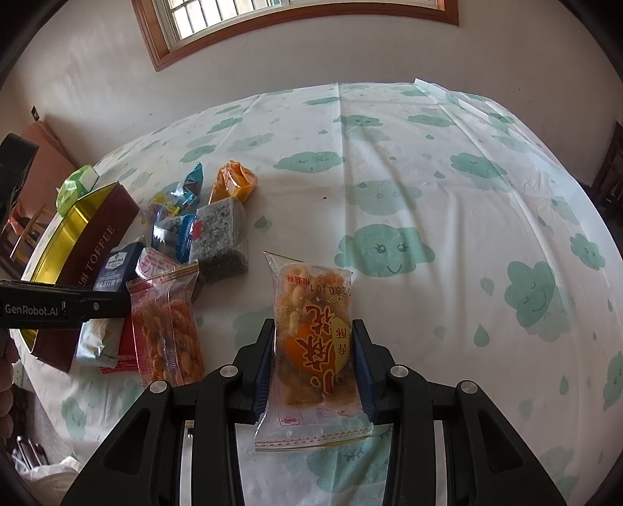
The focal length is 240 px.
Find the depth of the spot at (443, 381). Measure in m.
Approximately 0.103 m
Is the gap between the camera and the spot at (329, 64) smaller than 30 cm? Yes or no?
No
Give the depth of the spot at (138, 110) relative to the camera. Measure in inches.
Approximately 38.9 in
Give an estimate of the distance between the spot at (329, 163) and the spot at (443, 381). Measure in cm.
Approximately 20.9 cm
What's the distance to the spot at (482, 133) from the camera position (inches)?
Approximately 9.5 in
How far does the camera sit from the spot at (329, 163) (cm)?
Approximately 22.4 cm
